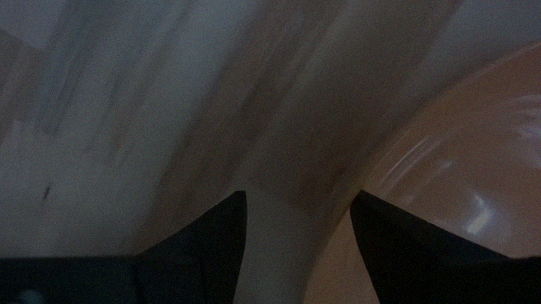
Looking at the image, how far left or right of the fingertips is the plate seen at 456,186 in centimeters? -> 8.4 right
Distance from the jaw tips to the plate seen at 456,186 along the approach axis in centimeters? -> 2.9
